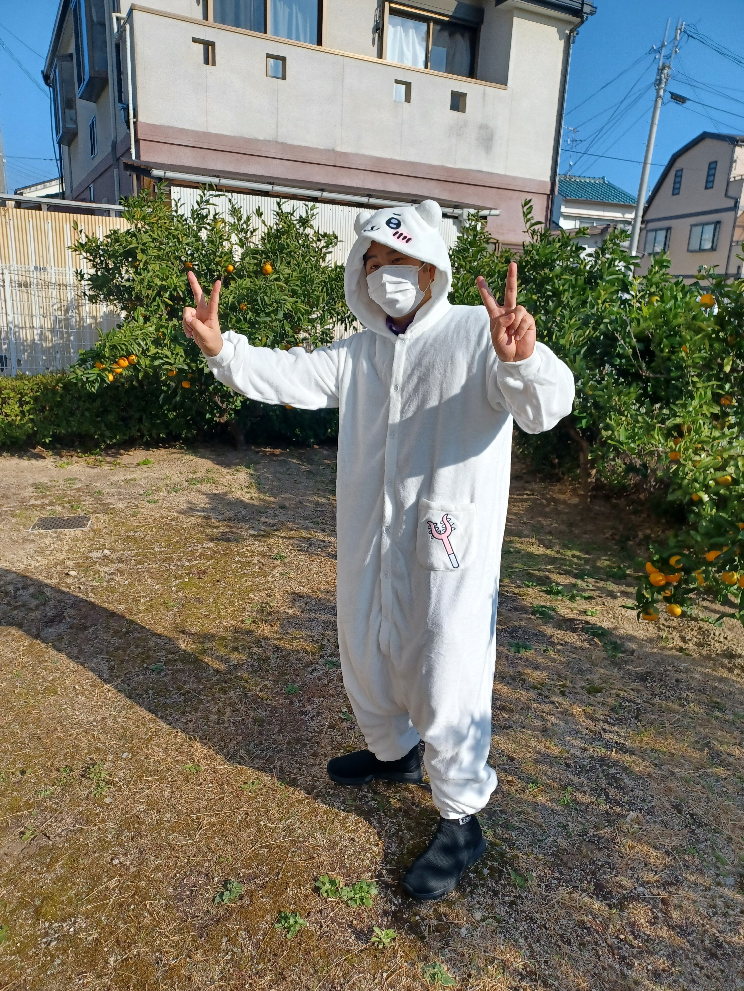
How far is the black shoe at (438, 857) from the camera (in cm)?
195.3
